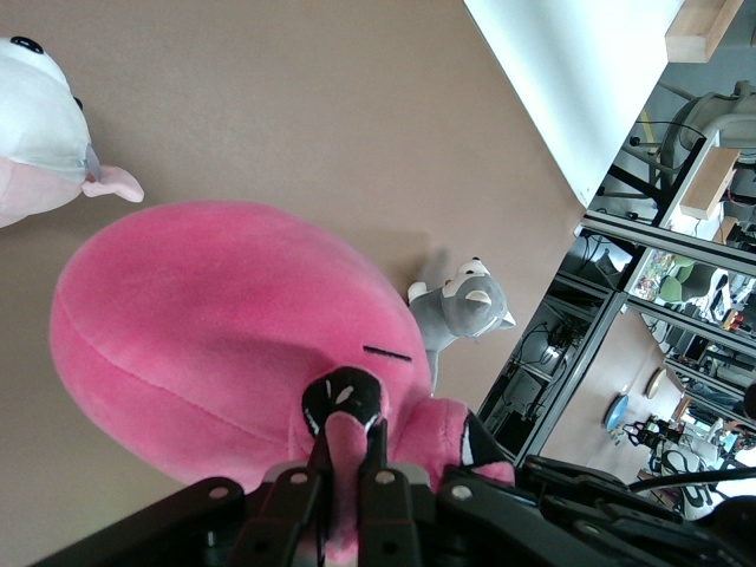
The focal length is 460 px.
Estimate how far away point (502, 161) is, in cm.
87.1
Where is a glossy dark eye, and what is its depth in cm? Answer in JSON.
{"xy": [21, 41], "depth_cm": 28.0}
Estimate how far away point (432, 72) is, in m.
0.675
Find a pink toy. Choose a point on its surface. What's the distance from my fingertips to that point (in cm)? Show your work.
Where the fingertips would meet: pixel (352, 461), depth ≈ 16.4 cm
Pink toy: pixel (225, 331), depth ≈ 18.0 cm
Forward = object depth - fingertip depth = 18.0 - 16.4 = 1.6 cm
Right of the fingertips ≈ -5.1 cm
Down from the fingertips ≈ -4.5 cm
Total distance = √(forward² + right² + down²) = √(1.6² + (-5.1)² + (-4.5)²) = 7.0 cm
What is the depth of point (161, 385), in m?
0.168
